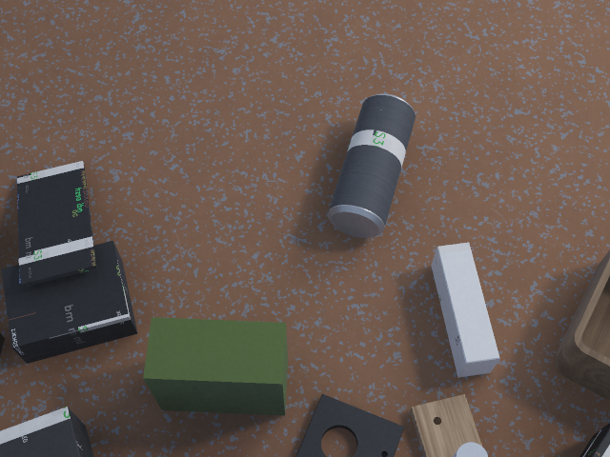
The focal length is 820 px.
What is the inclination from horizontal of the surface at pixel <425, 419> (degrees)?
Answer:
0 deg.
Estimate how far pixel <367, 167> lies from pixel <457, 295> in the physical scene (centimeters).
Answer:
14 cm.
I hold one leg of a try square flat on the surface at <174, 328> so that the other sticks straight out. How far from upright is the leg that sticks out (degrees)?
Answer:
0 deg.
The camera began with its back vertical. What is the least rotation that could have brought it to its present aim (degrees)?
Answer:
63 deg.
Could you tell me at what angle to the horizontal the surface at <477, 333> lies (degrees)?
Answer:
0 deg.
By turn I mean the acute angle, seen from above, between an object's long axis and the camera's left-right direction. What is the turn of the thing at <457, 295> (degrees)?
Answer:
82 deg.
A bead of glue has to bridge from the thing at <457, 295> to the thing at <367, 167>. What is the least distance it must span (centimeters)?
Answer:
5 cm.
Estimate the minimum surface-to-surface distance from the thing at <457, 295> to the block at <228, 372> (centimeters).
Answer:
14 cm.
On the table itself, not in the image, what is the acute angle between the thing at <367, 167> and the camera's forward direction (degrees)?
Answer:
16 deg.
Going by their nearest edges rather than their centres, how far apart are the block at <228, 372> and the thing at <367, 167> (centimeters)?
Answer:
13 cm.
